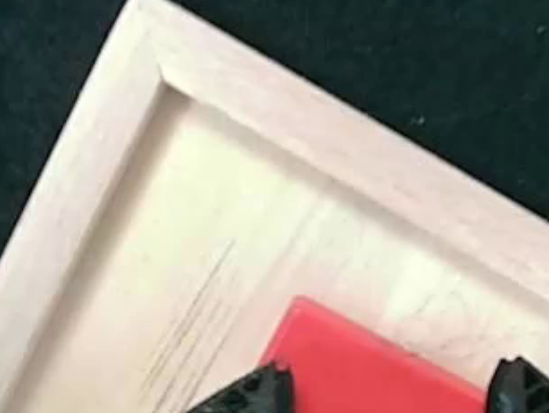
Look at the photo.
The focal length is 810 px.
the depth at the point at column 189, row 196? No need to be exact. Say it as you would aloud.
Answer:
five inches
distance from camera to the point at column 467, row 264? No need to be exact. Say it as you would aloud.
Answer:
five inches
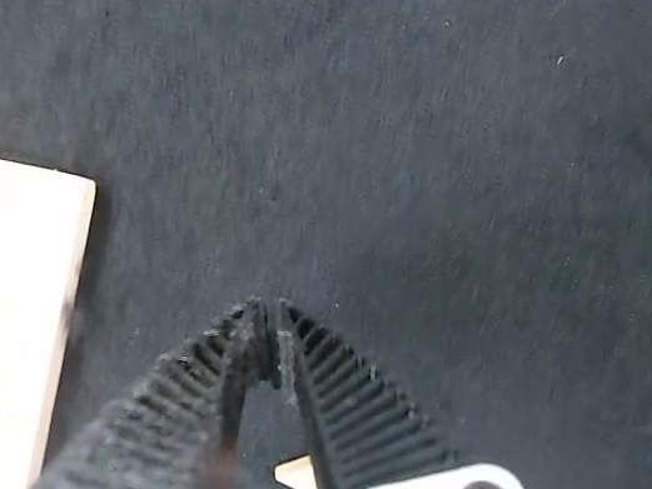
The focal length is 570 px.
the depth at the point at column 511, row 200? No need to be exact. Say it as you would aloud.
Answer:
six inches
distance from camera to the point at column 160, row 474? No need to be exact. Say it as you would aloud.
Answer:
three inches
